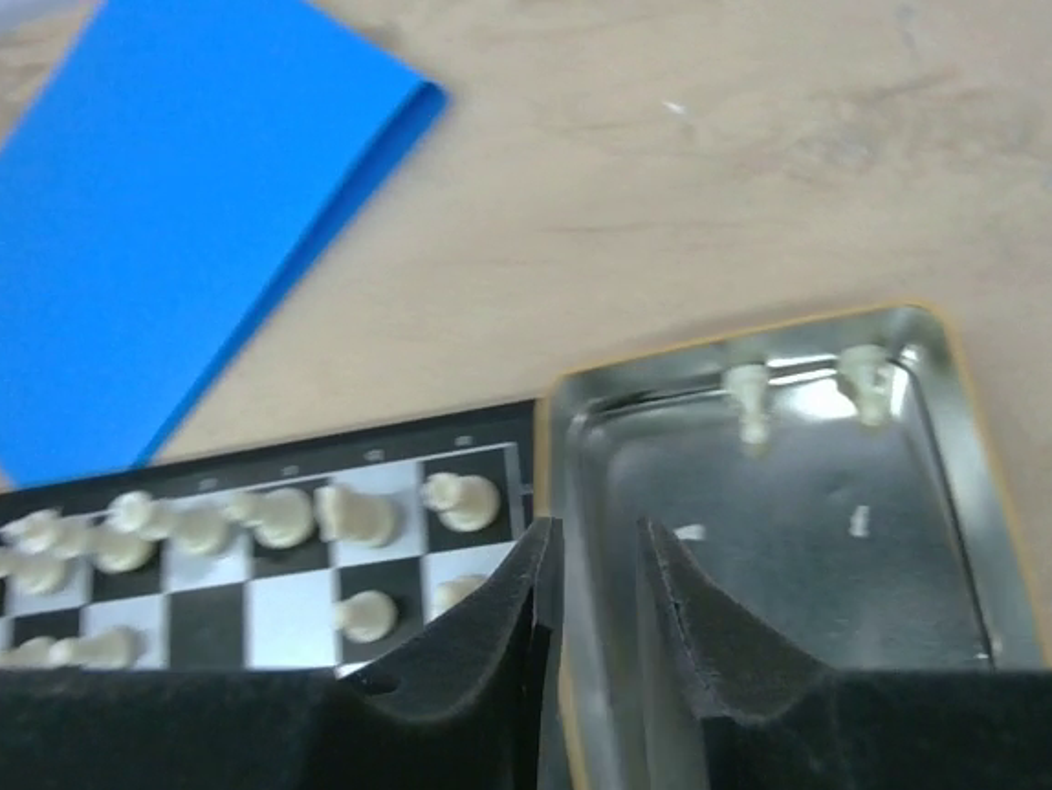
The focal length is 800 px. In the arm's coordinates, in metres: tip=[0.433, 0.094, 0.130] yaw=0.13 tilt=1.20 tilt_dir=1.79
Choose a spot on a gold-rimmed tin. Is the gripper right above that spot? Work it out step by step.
Gold-rimmed tin: pixel (915, 552)
Going straight down, the gripper lands at: (675, 600)
Gap right in the picture: about 0.074 m
Gap up in the picture: about 0.012 m
Picture right, in the arm's axes = (cos(yaw), sin(yaw)) = (cos(0.13), sin(0.13)) = (0.992, 0.130)
Picture up, in the arm's axes = (-sin(yaw), cos(yaw)) = (-0.130, 0.992)
Move = gap right * picture right + gap up * picture up = 0.074 * (0.992, 0.130) + 0.012 * (-0.130, 0.992) = (0.072, 0.022) m
New position = tip + move = (0.433, 0.094) + (0.072, 0.022) = (0.505, 0.116) m
Distance to move = sqrt(0.072^2 + 0.022^2) = 0.075 m
Lined up (within 0.02 m)? 0.075 >= 0.02, so no
